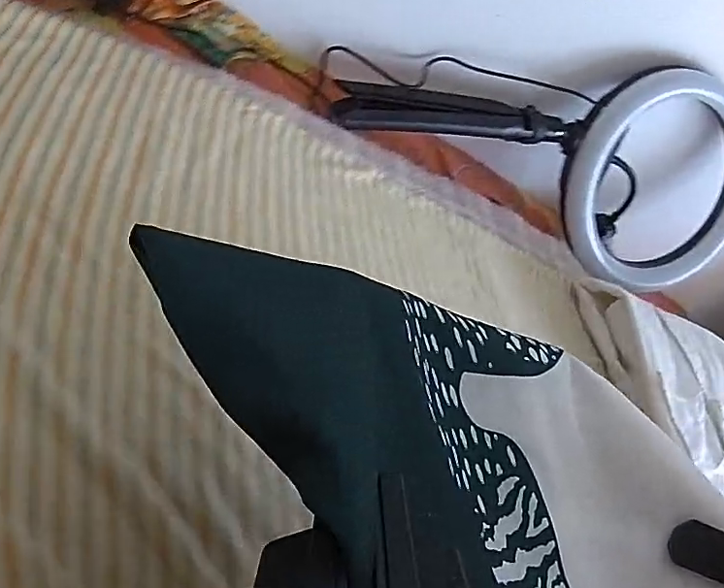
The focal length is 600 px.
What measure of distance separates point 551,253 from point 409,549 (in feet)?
1.597

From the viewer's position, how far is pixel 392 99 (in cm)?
45.3

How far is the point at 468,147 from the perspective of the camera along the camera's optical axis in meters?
0.557

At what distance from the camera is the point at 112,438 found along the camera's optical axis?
7.50 inches

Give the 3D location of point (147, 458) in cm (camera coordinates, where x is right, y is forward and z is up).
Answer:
(-7.6, 19.4, -5.7)

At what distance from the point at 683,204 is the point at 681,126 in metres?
0.120

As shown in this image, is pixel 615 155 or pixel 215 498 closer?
pixel 215 498

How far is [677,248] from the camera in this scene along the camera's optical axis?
63.5 cm

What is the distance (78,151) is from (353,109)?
0.233 metres

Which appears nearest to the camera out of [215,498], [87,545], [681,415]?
[87,545]

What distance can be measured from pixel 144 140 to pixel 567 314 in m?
0.349

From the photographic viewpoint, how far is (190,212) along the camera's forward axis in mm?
280

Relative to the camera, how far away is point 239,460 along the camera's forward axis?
218 mm

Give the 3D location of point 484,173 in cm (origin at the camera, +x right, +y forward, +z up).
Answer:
(11.9, 56.7, 11.9)

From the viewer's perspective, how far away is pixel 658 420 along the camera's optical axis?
0.405 m

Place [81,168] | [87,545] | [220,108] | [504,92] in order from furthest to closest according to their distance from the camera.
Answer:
[504,92] > [220,108] > [81,168] > [87,545]

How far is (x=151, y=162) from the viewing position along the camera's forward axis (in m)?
0.282

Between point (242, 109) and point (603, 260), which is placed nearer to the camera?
point (242, 109)

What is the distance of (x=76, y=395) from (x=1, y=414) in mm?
29

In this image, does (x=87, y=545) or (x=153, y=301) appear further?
(x=153, y=301)

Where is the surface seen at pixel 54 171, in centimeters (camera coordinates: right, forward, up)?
(-13.8, 24.1, 5.8)

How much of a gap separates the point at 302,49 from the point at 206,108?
154 mm

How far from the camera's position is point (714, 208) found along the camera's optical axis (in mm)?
615
